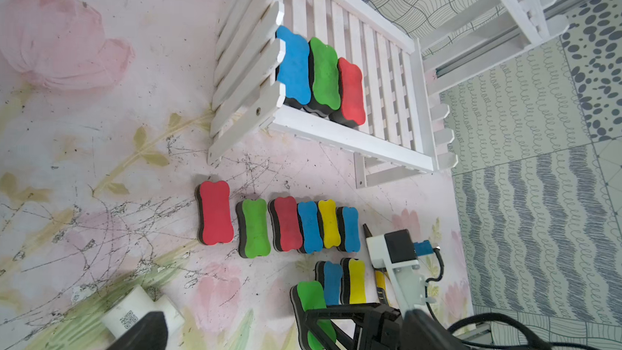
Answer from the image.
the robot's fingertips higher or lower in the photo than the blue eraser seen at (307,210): Lower
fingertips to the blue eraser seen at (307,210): 285 mm
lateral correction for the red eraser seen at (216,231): Left
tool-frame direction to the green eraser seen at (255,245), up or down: Down
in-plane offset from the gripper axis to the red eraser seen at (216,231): Left 80 mm, then down 92 mm
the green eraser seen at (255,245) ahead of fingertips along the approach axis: 189 mm
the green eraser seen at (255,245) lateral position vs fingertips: Left 37 mm
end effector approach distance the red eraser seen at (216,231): 176 mm
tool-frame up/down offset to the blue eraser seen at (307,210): Down 116 mm
